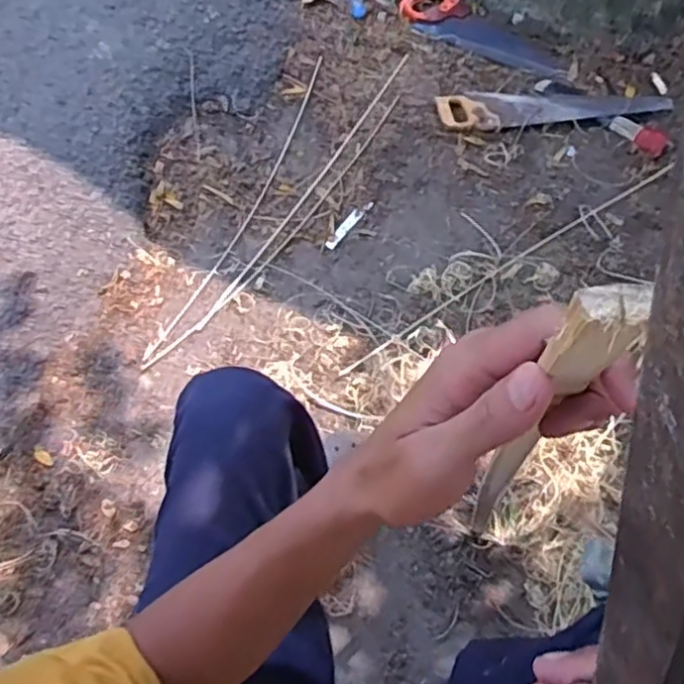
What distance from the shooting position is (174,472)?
2.046ft

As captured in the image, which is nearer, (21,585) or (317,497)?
(317,497)

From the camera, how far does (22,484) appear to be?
117.1 centimetres

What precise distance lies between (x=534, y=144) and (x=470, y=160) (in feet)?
0.51

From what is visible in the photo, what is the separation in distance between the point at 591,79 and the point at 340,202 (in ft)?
2.25

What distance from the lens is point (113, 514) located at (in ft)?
3.79

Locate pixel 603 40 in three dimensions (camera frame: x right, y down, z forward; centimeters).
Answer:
(64.4, -74.4, 164.9)

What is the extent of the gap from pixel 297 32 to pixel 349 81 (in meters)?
0.20

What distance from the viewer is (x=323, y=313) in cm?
133.5

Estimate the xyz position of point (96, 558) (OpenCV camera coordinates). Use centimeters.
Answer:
(-41.1, 36.3, 112.2)

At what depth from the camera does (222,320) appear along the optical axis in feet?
4.40

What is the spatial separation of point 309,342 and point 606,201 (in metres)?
0.72

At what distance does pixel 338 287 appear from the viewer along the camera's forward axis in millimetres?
1376

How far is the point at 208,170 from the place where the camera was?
1534 millimetres

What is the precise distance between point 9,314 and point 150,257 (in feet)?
0.96

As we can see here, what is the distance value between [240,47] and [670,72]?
1.03m

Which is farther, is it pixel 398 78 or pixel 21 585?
pixel 398 78

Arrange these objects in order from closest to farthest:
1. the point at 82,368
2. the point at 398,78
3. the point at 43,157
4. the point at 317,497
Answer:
the point at 317,497 < the point at 82,368 < the point at 43,157 < the point at 398,78

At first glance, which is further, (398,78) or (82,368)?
(398,78)

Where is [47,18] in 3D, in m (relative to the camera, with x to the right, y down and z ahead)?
(-0.759, -0.833, 1.722)

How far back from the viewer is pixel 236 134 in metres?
1.58

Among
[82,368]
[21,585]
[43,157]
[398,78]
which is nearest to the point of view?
[21,585]

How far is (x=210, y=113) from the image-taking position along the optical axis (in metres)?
1.59
